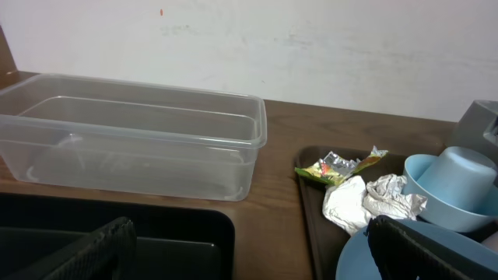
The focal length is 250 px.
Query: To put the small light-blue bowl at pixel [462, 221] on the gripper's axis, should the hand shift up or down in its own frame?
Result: Down
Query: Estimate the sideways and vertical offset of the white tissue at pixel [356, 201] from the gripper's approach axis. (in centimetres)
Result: Right 13.3 centimetres, down 13.4 centimetres
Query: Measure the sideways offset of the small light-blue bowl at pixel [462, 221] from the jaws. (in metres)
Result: Right 0.253 metres
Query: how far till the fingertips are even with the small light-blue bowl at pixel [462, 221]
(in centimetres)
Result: 15.5 centimetres
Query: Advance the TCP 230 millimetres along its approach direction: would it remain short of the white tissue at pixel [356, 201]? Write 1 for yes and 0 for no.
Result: 0
